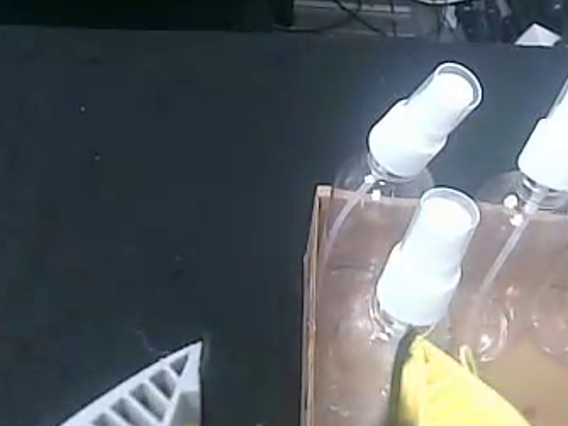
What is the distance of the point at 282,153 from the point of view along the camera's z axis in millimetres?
414

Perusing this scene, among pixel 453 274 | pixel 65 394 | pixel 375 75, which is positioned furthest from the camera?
pixel 375 75

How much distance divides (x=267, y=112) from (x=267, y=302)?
0.124 meters

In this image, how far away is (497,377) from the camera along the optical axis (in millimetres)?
338

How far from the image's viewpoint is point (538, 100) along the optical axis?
1.484 ft

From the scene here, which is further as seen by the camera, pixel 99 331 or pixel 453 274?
pixel 99 331

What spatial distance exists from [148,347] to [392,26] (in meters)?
1.254

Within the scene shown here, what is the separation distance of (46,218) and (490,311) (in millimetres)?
217

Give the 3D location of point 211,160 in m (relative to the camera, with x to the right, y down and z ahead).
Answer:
(-0.039, -0.028, 0.408)

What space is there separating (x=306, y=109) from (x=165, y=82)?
0.082 metres

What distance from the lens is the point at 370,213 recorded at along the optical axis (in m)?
0.300

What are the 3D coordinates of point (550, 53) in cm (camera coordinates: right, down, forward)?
(16.5, -9.9, 47.9)

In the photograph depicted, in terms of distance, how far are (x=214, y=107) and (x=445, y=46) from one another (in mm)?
152

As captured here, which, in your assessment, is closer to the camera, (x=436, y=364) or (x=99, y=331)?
(x=436, y=364)

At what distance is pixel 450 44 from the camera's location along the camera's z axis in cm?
47.7

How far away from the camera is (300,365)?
0.337 metres

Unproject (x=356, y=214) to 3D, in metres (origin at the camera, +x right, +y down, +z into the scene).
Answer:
(0.029, 0.001, 0.309)

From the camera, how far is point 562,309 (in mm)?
358

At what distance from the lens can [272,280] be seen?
14.34 inches

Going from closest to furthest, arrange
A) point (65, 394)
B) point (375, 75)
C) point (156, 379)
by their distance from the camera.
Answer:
1. point (156, 379)
2. point (65, 394)
3. point (375, 75)

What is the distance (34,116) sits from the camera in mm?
417

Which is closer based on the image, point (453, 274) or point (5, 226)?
point (453, 274)

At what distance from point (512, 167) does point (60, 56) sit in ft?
0.861
